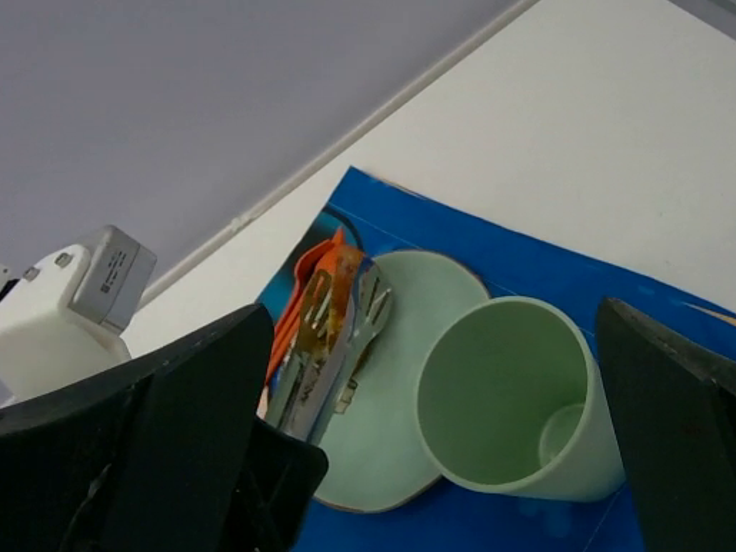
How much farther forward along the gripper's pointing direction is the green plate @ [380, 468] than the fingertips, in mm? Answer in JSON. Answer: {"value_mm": 50}
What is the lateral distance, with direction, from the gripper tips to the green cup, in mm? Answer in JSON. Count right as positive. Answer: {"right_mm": 41}
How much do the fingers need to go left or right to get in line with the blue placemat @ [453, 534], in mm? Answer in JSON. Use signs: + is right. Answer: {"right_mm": 7}
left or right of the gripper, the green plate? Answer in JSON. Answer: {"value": "left"}
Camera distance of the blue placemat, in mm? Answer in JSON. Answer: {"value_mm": 349}
